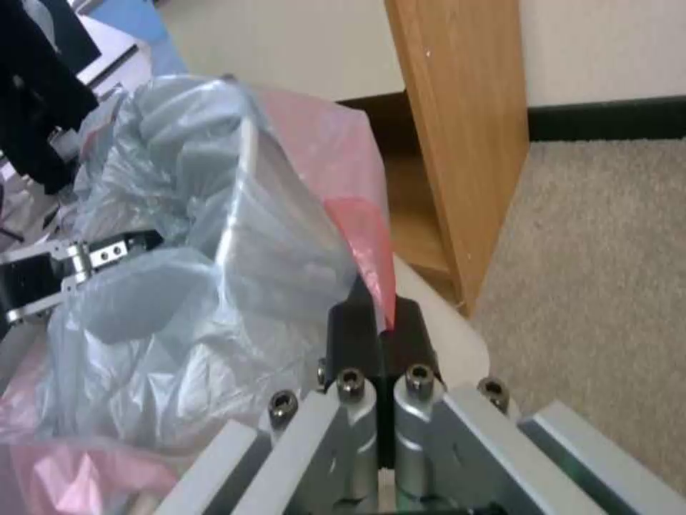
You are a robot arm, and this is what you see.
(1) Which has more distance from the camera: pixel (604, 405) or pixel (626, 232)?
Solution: Pixel (626, 232) is further away.
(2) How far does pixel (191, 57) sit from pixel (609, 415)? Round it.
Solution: My estimate is 69 centimeters.
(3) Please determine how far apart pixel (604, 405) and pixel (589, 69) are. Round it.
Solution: About 41 centimeters.
